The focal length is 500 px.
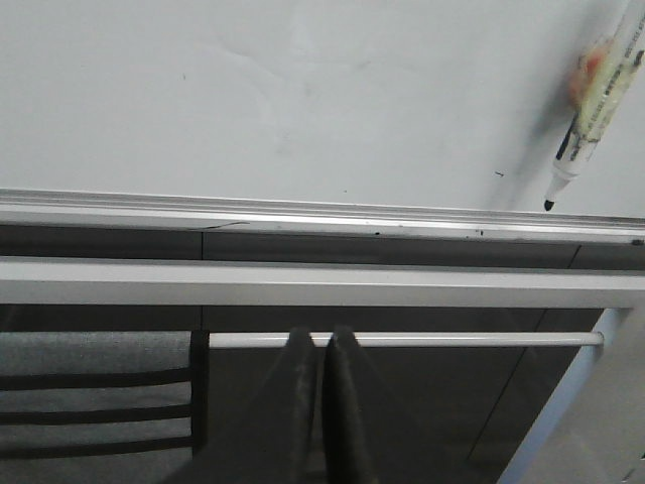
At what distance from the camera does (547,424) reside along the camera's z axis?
449mm

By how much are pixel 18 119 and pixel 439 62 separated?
0.195 m

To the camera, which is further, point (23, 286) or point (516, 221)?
point (516, 221)

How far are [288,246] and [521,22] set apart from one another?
166 mm

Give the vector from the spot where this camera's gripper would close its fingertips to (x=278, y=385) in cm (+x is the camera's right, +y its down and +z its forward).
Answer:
(-0.7, -0.5, -3.2)

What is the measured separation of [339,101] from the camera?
241mm

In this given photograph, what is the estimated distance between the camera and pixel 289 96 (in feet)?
0.773

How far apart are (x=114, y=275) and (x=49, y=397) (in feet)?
0.384

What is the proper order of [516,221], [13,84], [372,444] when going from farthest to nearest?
[516,221]
[13,84]
[372,444]

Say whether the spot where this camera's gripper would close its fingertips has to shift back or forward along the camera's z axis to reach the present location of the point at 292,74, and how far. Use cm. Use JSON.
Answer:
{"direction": "forward", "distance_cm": 11.4}

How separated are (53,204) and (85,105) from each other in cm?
5.7

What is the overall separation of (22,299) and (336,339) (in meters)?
0.243

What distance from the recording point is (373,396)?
0.270 feet

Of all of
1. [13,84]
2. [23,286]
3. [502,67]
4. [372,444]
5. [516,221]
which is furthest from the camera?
[516,221]

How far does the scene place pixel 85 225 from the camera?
0.258 m

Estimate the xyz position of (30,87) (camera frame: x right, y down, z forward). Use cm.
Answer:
(-12.7, -5.9, 21.9)

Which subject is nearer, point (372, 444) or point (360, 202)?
point (372, 444)

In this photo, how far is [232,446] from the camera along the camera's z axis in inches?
2.65

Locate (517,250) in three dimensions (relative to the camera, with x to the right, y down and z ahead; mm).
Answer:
(124, 18, 318)

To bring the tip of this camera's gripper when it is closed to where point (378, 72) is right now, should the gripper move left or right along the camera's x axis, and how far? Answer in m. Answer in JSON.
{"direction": "right", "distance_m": 0.026}

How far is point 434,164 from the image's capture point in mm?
269

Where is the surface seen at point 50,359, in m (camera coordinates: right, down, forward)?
(-0.169, 0.085, 0.311)

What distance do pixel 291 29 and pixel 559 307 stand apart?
0.257 m

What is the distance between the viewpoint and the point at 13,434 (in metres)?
0.346

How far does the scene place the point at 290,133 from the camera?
24.7cm

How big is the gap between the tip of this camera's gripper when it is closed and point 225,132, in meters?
0.155

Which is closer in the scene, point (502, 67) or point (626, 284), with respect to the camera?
point (502, 67)
